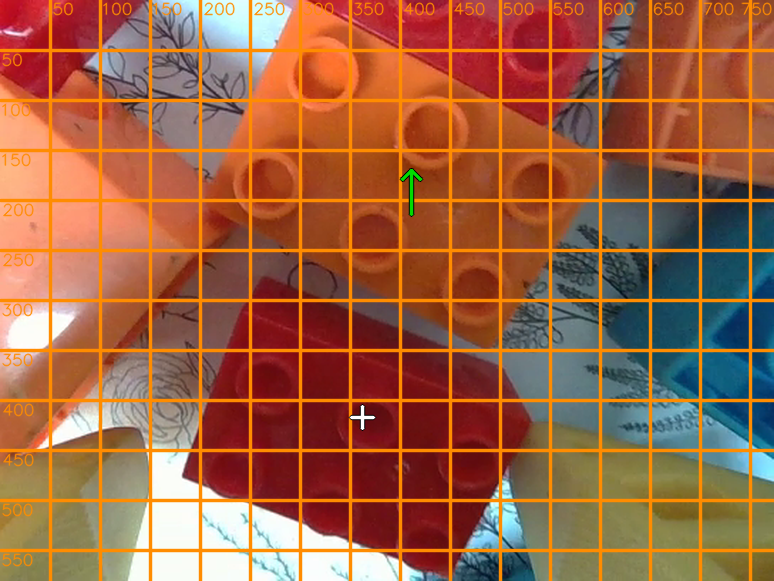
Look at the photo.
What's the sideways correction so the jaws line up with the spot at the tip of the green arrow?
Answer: Right 1.1 cm.
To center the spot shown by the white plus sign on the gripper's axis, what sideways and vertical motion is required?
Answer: Right 0.5 cm / up 1.2 cm.
